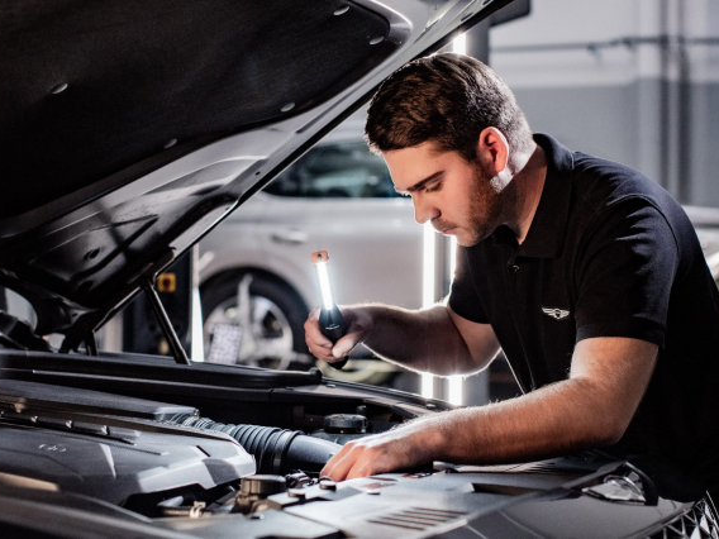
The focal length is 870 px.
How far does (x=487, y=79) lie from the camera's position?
4.33ft

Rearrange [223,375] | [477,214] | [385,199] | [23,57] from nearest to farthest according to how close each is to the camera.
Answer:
[23,57], [477,214], [223,375], [385,199]

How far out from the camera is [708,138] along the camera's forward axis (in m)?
6.33

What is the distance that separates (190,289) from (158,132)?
1.44 m

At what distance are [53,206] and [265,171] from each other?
393 millimetres

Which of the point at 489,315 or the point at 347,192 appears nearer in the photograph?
the point at 489,315

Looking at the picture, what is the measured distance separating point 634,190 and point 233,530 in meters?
0.77

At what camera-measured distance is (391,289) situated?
4.44 m

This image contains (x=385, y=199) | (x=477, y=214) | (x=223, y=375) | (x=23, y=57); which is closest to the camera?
(x=23, y=57)

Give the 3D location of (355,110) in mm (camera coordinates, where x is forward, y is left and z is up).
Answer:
(1521, 8, 278)

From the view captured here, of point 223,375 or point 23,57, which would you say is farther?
point 223,375

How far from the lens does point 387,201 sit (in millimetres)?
4426

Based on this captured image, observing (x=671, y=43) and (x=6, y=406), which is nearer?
(x=6, y=406)

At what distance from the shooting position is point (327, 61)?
4.37ft

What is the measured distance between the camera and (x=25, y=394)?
1.41 metres

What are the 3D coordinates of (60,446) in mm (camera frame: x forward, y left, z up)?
(1061, 365, -215)

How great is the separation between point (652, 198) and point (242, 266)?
3.47m

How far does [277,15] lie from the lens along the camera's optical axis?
1.15 meters

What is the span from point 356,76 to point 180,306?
1.56 metres

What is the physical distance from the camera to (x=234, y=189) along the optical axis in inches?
66.8

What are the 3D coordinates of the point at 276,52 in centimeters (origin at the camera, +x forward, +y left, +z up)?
(125, 12, 31)

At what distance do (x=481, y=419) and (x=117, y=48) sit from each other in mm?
662

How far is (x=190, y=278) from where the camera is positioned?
2.77 metres
